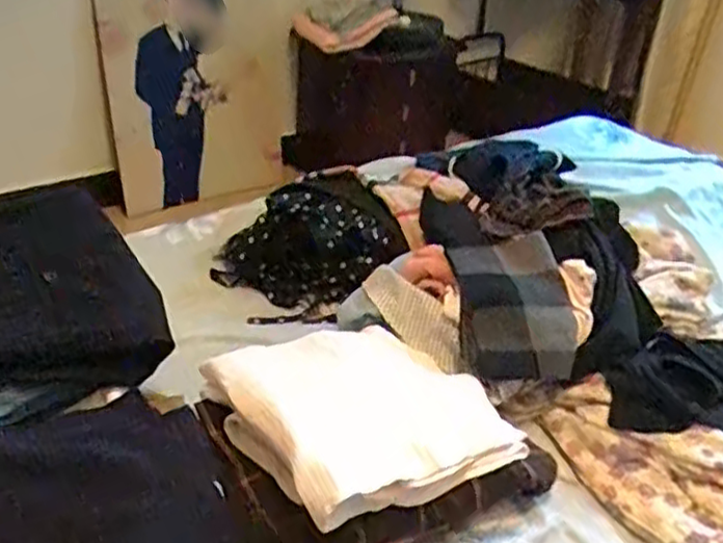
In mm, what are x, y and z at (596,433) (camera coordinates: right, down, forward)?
(296, 203, 922)

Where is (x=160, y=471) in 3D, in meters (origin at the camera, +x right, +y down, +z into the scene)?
(-0.214, 0.213, 0.781)

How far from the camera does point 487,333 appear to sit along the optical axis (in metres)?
0.964

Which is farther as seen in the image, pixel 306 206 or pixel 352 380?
pixel 306 206

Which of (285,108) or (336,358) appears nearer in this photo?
(336,358)

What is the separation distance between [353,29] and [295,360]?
1545 mm

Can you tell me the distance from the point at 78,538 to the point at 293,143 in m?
2.034

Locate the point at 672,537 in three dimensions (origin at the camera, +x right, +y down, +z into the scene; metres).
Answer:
(0.349, 0.298, 0.823)

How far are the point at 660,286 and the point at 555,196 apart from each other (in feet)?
0.686

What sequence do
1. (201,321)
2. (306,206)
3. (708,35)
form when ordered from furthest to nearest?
(708,35), (306,206), (201,321)

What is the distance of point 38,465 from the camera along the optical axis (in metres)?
0.751

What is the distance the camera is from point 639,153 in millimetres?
1717

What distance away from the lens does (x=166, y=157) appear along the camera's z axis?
244.1cm

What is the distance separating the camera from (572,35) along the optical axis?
272.1 cm

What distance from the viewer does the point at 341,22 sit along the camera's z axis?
2.147 metres

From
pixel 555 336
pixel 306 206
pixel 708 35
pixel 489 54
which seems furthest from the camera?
pixel 489 54

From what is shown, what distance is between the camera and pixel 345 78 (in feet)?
7.706

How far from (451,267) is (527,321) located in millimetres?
133

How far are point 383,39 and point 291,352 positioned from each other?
162.3 cm

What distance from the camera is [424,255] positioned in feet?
3.549

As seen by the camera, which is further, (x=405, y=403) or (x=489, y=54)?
(x=489, y=54)

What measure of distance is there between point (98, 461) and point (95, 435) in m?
0.028

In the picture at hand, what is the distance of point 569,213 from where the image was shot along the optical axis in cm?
113.6
